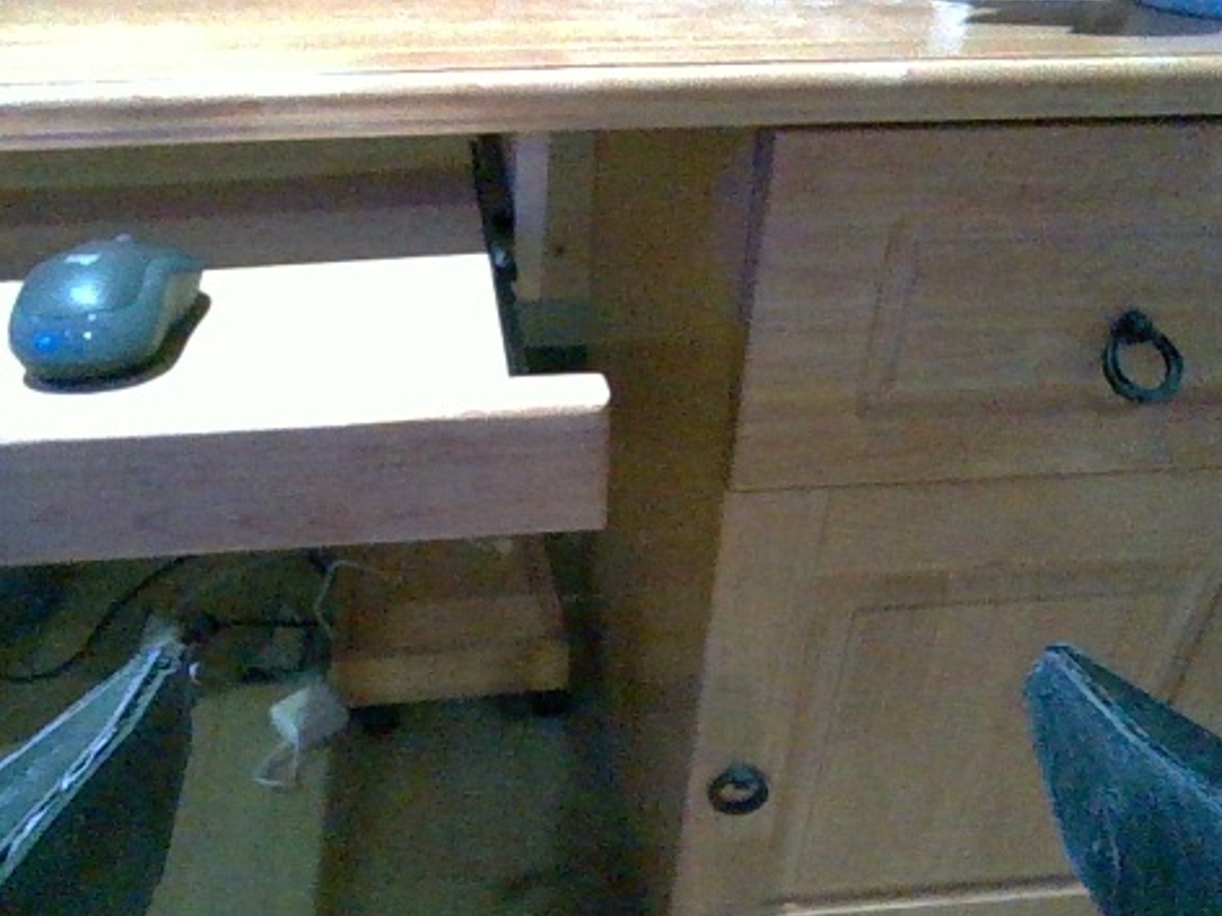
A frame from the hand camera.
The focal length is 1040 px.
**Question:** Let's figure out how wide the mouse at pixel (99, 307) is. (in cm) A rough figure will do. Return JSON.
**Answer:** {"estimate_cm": 6}

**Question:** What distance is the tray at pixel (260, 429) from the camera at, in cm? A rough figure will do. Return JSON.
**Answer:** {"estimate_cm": 31}

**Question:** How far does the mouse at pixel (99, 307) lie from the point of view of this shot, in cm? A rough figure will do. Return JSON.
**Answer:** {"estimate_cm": 35}

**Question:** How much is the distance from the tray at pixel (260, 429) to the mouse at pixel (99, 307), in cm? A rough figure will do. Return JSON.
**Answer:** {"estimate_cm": 9}

